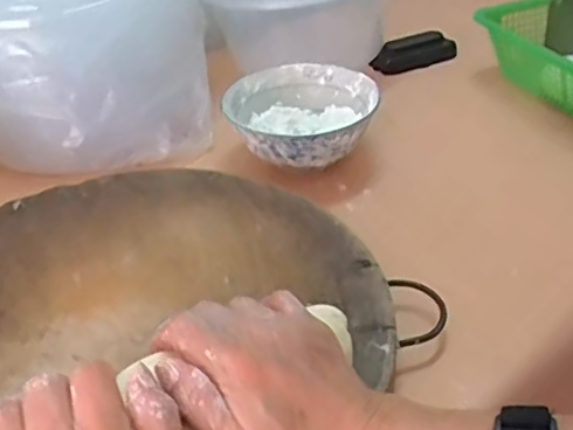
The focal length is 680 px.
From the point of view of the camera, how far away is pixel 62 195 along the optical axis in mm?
575

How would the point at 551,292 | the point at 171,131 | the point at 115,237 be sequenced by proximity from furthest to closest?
the point at 171,131, the point at 551,292, the point at 115,237

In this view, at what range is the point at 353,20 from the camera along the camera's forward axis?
2.541 ft

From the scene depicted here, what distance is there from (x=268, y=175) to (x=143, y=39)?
177 mm

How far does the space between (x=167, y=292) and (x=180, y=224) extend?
7.8cm

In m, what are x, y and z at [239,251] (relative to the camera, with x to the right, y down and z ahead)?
(-0.035, 0.027, 0.505)

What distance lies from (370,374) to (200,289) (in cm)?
13.6

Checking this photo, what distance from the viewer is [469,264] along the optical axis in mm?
621

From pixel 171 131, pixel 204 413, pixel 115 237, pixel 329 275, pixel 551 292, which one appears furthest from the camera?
pixel 171 131

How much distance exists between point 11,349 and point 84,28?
1.025 ft

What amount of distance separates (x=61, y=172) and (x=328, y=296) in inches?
13.02

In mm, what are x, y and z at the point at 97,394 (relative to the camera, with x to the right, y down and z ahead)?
(-84, 80, 307)

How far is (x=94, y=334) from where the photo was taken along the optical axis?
0.442m

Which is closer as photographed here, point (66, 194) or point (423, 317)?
point (423, 317)

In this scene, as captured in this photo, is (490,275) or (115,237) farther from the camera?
(490,275)

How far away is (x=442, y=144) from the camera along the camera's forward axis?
0.652 m

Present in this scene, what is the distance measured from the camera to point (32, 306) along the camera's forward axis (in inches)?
18.43

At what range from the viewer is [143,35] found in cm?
66.2

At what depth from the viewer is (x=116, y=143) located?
25.40 inches

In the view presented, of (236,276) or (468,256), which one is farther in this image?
(468,256)

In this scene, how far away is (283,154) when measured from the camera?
0.608 meters

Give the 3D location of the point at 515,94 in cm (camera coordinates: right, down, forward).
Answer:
(25.8, -13.7, 75.6)
